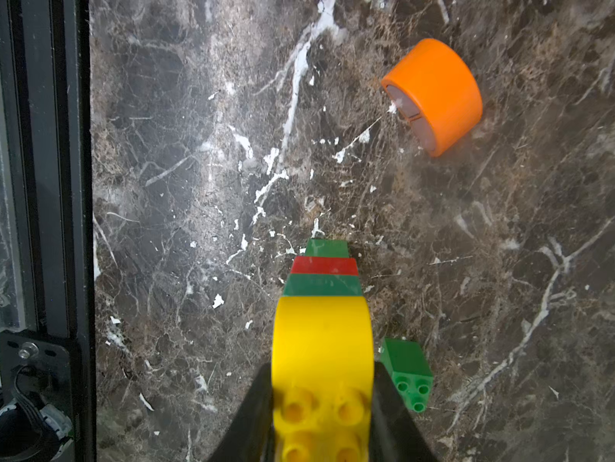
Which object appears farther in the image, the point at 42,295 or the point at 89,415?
the point at 89,415

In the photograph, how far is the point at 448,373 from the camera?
234mm

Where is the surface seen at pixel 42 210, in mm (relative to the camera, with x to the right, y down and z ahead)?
(-221, -16, 229)

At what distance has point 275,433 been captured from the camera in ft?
0.284

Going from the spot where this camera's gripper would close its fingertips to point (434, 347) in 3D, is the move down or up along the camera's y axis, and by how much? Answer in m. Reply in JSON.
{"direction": "down", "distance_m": 0.048}

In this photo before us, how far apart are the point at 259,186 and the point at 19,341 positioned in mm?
266

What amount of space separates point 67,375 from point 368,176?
331 mm

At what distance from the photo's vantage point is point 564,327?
0.696 feet

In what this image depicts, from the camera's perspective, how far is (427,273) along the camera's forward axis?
211 mm

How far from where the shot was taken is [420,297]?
8.57 inches

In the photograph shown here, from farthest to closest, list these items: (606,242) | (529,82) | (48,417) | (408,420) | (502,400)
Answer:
(48,417) → (502,400) → (606,242) → (529,82) → (408,420)

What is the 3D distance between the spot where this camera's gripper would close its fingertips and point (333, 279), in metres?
0.035

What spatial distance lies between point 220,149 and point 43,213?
0.534 feet

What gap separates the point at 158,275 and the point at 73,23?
0.181m

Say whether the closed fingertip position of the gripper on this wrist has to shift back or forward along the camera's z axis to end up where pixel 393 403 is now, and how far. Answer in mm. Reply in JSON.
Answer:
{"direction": "back", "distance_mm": 23}

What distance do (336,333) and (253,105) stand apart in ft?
0.546

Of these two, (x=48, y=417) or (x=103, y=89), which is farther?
(x=48, y=417)

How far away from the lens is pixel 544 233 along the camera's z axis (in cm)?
19.4

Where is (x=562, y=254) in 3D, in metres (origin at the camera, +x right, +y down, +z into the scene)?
(0.206, 0.018, 0.196)

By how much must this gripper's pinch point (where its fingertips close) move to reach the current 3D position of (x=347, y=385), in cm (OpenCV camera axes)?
(0.6, -0.5, -1.4)

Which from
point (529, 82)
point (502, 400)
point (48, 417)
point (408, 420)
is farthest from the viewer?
point (48, 417)

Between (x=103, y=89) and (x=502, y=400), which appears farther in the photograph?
(x=502, y=400)

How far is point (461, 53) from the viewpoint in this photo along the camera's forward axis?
0.555 ft

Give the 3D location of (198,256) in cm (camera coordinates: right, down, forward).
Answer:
(-9.3, 2.1, 22.9)

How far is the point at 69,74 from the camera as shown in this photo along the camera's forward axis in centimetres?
19.8

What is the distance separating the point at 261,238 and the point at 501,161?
0.631ft

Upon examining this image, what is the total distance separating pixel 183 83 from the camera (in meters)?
0.193
